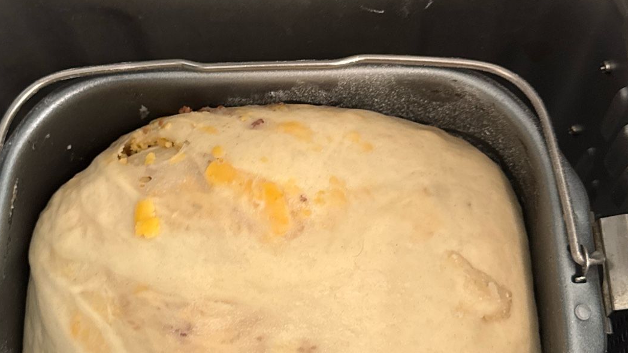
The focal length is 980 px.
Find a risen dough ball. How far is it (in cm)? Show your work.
Pixel: (282, 306)
Edge pixels: (27, 313), (534, 306)
Size in the image = sqrt((534 - 27)**2 + (313 - 306)**2) = 507 px
Actual size ~ 14.9 cm
Depth = focal length * actual size / size in the image = 980 * 14.9 / 507 = 28.8 cm
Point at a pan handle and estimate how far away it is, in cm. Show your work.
Pixel: (222, 69)
Edge pixels: (2, 121), (553, 131)
Size in the image = sqrt((553 - 2)**2 + (131 - 121)**2) = 551 px
Actual size ~ 16.9 cm
Depth = focal length * actual size / size in the image = 980 * 16.9 / 551 = 30.1 cm
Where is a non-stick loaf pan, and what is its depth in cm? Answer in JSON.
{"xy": [340, 84], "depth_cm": 32.3}
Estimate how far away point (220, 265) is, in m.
0.29
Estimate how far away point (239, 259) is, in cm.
29.0
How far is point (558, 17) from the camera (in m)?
0.32
